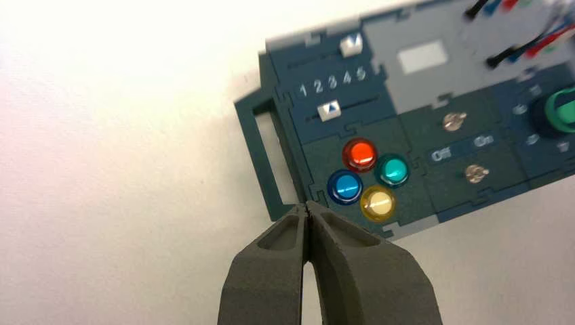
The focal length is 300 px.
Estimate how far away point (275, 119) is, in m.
0.295
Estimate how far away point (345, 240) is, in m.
0.094
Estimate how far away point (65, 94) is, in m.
0.354
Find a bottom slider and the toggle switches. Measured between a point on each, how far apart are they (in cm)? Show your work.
Bottom slider: pixel (330, 110), depth: about 26.5 cm
Toggle switches: pixel (453, 121), depth: about 28.3 cm
Offset in the image plane: about 12.2 cm
Depth offset = 28.3 - 26.5 = 1.8 cm
Straight-line distance = sqrt(offset in the image plane^2 + depth offset^2) = sqrt(12.2^2 + 1.8^2) = 12.3 cm
